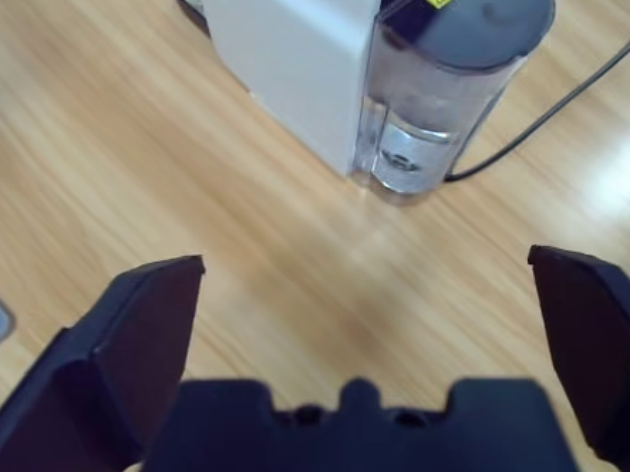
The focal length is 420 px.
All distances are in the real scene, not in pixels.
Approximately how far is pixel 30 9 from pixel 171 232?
0.932ft

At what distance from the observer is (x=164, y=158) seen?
0.395 meters

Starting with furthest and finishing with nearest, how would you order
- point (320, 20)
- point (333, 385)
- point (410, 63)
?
1. point (333, 385)
2. point (320, 20)
3. point (410, 63)

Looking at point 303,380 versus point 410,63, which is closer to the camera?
point 410,63

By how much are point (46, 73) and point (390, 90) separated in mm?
340

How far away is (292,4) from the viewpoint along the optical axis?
27.7 centimetres

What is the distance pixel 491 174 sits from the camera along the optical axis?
15.46 inches

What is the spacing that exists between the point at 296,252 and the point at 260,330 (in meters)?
0.072

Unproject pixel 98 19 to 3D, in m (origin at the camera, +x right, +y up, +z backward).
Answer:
(-0.209, 0.210, -0.454)

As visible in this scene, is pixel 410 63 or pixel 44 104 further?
pixel 44 104

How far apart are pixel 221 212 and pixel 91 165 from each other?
0.391 feet

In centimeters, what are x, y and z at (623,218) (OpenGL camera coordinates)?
(29.1, 1.8, -37.5)

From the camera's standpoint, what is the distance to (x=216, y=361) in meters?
0.325

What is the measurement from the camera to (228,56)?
1.328ft

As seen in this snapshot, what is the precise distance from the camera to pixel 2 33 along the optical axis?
446 millimetres

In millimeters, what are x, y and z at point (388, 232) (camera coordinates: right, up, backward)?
(65, 3, -369)

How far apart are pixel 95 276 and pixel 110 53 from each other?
8.76 inches

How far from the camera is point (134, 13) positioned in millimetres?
458

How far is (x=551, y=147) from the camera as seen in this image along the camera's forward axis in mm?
404

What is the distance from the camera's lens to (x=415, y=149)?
30.3cm

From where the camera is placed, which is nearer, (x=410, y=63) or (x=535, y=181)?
(x=410, y=63)

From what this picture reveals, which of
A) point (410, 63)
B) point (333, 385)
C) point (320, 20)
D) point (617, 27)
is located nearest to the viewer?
point (410, 63)

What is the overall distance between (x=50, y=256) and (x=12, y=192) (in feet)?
0.228
